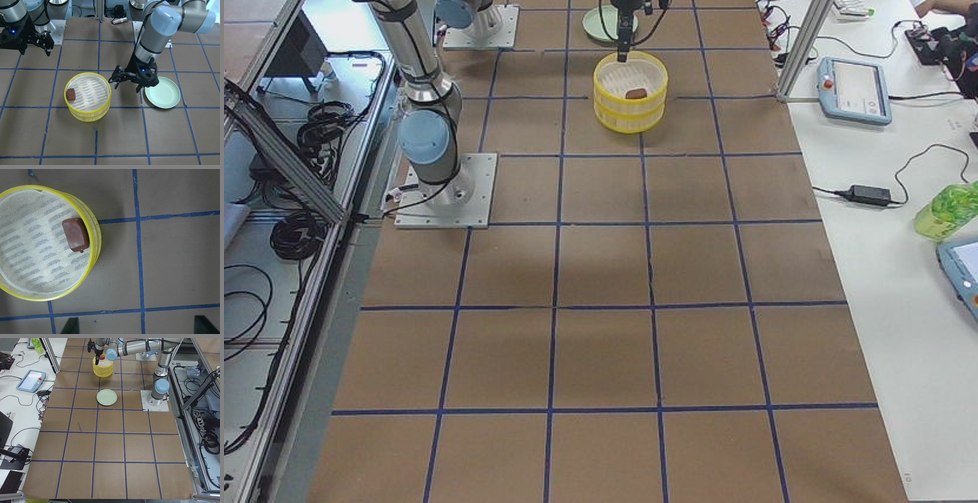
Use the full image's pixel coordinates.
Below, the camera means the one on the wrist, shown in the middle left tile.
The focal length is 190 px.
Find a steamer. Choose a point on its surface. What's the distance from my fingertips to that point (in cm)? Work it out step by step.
Where the fingertips would meet: pixel (135, 320), depth ≈ 16.0 cm
Steamer: pixel (94, 242), depth ≈ 36.5 cm
Forward = object depth - fingertip depth = 36.5 - 16.0 = 20.5 cm
Right of the fingertips ≈ -6.3 cm
Down from the fingertips ≈ -7.7 cm
Distance = sqrt(forward^2 + right^2 + down^2) = sqrt(20.5^2 + (-6.3)^2 + (-7.7)^2) = 22.8 cm
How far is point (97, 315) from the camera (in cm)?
50.9
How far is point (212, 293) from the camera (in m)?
0.491
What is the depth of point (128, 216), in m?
0.456
